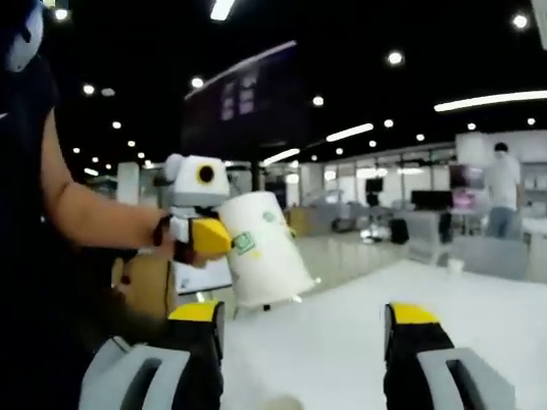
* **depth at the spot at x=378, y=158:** 5.693 m.
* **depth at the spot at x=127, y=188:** 6.005 m.
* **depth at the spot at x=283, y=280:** 0.153 m.
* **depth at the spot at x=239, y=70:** 0.640 m.
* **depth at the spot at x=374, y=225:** 5.316 m.
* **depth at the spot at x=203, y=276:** 0.652 m.
